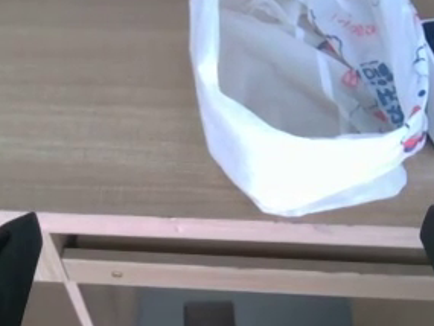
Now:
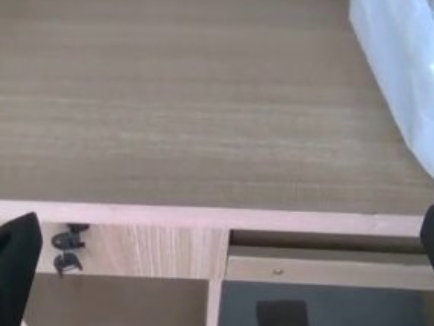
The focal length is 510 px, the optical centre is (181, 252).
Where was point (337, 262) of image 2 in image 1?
[170, 265]
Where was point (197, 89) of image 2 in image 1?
[29, 91]
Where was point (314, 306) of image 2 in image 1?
[240, 308]
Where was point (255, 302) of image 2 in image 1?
[182, 303]
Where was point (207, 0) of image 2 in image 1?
[66, 2]
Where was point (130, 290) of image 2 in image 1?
[49, 290]
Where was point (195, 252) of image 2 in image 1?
hidden
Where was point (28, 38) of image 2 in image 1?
out of view
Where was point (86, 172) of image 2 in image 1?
out of view
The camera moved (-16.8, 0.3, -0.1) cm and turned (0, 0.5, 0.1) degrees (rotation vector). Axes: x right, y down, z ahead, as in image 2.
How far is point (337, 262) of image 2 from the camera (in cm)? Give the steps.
In image 1: (170, 265)
Lens distortion: small
With the camera's turn undone = (170, 265) rotated by (0, -0.5, -0.1) degrees = (166, 265)
Disparity in x = 166 - 337 = -171 px
Pixels from centre = 166 - 181 = -15 px
Depth = (focal length * move right - pixels from centre * move ahead) / disparity = (510 * (-16.8) - (-15) * (-0.1)) / (-171) = (-8568 - 1.5) / (-171) = -8569.5 / (-171) = 50.1 cm
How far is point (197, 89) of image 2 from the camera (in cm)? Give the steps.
In image 1: (29, 91)
Lens distortion: small
With the camera's turn undone = (29, 91) rotated by (0, -0.5, -0.1) degrees = (24, 91)
Disparity in x = 24 - 197 = -173 px
Pixels from centre = 24 - 181 = -157 px
Depth = (focal length * move right - pixels from centre * move ahead) / disparity = (510 * (-16.8) - (-157) * (-0.1)) / (-173) = (-8568 - 15.7) / (-173) = -8583.7 / (-173) = 49.6 cm
